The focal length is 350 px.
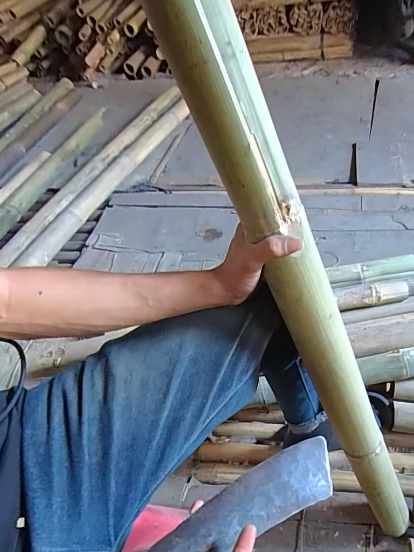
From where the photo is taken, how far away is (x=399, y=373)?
0.772 m

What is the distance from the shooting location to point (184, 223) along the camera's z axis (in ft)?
5.027

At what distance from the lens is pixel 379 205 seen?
132.3 cm

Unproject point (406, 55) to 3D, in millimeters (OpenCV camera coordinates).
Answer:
(1280, -1372, 2238)

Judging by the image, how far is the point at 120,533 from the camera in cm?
38.7

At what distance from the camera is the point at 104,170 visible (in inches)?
75.85

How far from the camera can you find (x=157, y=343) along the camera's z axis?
46.9 cm

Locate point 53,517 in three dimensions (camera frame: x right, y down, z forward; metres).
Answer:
(-0.153, 0.250, 0.366)

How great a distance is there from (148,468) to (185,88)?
1.356 feet

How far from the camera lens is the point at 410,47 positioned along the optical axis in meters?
2.174

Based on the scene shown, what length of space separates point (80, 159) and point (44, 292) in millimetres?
1929

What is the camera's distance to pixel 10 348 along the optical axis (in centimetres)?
132.8

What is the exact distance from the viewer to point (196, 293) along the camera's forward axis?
438mm

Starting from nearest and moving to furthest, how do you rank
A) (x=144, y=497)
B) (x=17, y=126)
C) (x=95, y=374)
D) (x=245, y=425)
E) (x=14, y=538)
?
1. (x=14, y=538)
2. (x=144, y=497)
3. (x=95, y=374)
4. (x=245, y=425)
5. (x=17, y=126)

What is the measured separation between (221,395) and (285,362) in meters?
0.157

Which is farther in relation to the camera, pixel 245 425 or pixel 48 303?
pixel 245 425

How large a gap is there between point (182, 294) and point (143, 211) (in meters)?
1.290

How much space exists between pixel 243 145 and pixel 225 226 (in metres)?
1.104

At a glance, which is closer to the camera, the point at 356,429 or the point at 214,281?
the point at 214,281

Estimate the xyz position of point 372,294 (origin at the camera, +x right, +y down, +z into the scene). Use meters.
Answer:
(0.480, 0.056, 0.948)

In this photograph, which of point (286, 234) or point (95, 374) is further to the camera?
point (95, 374)

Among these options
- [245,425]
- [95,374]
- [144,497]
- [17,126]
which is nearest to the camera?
[144,497]

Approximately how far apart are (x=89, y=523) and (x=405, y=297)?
3.006 feet
